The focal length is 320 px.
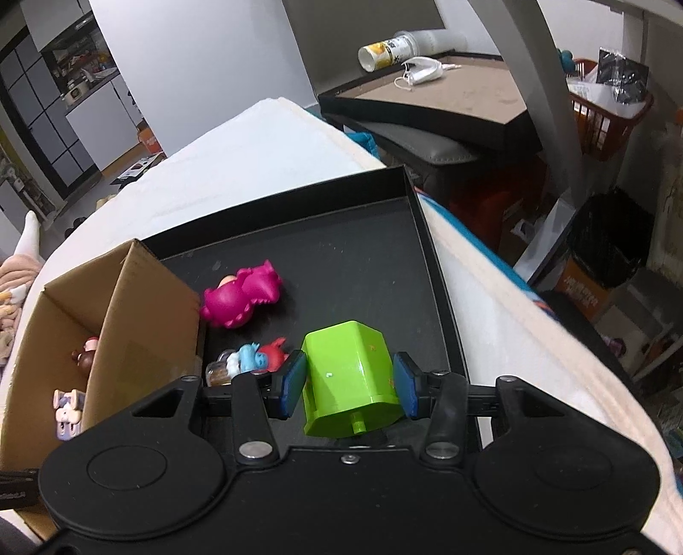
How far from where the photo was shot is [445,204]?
0.40 m

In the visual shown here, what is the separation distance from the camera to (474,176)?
36.6cm

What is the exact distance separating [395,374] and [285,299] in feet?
0.46

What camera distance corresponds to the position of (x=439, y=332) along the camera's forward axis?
0.20m

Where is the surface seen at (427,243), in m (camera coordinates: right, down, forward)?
(0.054, -0.026, 0.215)

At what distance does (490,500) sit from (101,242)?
23.02 inches

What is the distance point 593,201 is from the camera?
42.8cm

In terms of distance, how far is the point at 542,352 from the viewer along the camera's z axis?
0.17 m

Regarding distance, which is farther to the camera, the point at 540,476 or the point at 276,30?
the point at 276,30

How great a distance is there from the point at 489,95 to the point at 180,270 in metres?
0.52

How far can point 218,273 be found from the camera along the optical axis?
0.28m

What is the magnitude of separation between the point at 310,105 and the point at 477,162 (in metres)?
1.39

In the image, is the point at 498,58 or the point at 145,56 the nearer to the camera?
the point at 498,58

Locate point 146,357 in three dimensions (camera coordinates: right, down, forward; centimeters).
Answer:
(-12.0, 4.5, 15.6)

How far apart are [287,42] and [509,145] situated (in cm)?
137.2

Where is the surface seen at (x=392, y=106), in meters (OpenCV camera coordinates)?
(0.058, -0.235, 0.382)

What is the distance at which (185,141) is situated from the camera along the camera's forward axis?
49.97 inches

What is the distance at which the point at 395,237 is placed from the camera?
0.25 metres

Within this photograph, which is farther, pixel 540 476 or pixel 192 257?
pixel 192 257

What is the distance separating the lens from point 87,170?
85.33 inches

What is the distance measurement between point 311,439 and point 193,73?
151.3cm

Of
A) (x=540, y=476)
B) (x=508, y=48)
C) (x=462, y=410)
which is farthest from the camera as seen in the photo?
(x=508, y=48)

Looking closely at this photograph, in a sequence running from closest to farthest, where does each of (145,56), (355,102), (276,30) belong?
(355,102), (145,56), (276,30)
